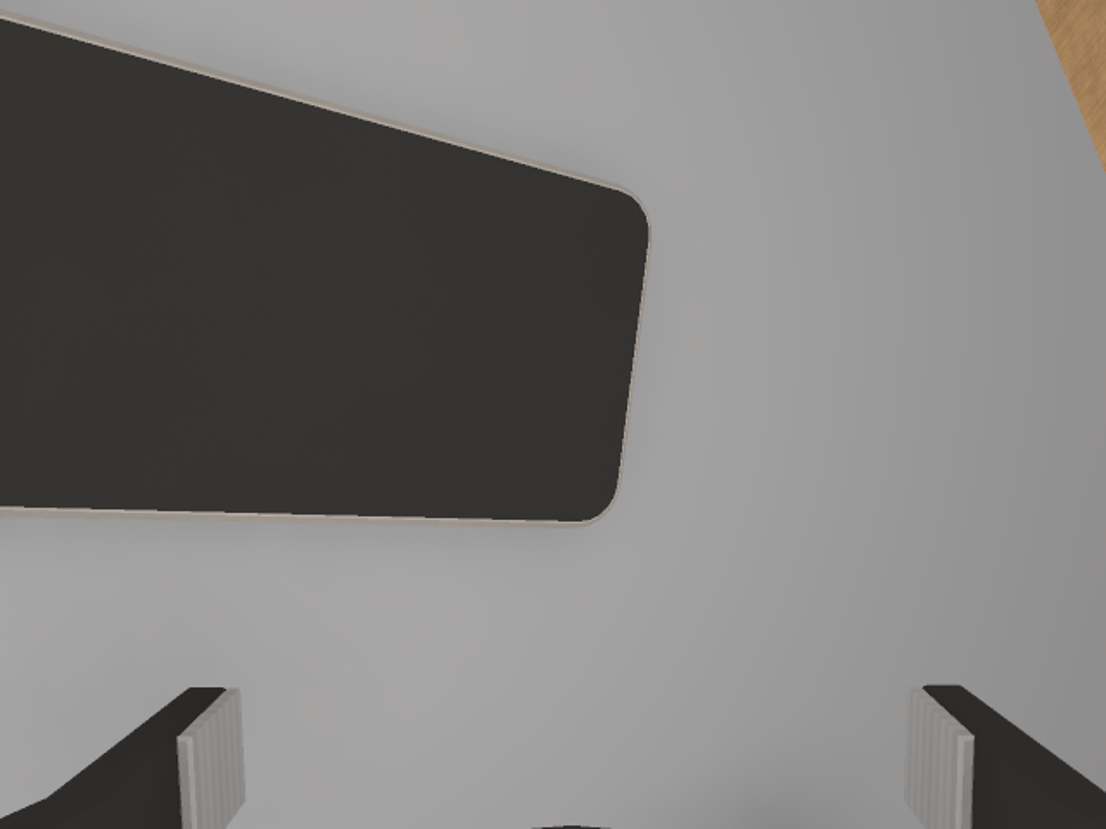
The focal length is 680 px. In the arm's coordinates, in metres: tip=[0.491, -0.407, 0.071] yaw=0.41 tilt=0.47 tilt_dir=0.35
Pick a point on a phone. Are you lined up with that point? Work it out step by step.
Phone: pixel (296, 306)
Going straight down, the gripper lands at: (479, 638)
Offset right in the picture ~ -0.036 m
Offset up in the picture ~ 0.072 m
Picture right, in the arm's axes = (cos(yaw), sin(yaw)) = (cos(0.41), sin(0.41)) = (0.917, 0.399)
Picture up, in the arm's axes = (-sin(yaw), cos(yaw)) = (-0.399, 0.917)
Move = offset right * picture right + offset up * picture up = -0.036 * (0.917, 0.399) + 0.072 * (-0.399, 0.917) = (-0.062, 0.052) m
Target = tip + move = (0.491, -0.407) + (-0.062, 0.052) = (0.429, -0.355) m
Distance to move = sqrt((-0.062)**2 + 0.052**2) = 0.081 m
Lined up (within 0.02 m)? 0.081 >= 0.02, so no
